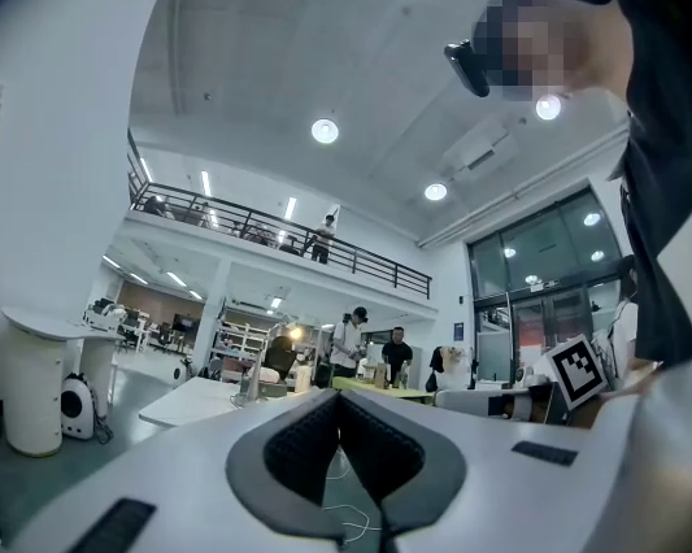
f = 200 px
How far does the camera sit from the lamp at <256, 382>, in metres? Roughly is fine. -> 0.7
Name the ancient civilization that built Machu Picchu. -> The Inca
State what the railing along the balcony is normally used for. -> Keeping people from falling
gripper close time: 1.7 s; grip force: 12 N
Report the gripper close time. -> The gripper close time is 1.7 s.
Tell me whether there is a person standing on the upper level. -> Yes, someone is standing up there by the railing.
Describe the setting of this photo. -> It is a large indoor workspace with a high white ceiling and a mezzanine.
Which object has the greater depth, the spot at pixel <240, 186> or the spot at pixel <334, 299>? -> spot at pixel <240, 186>
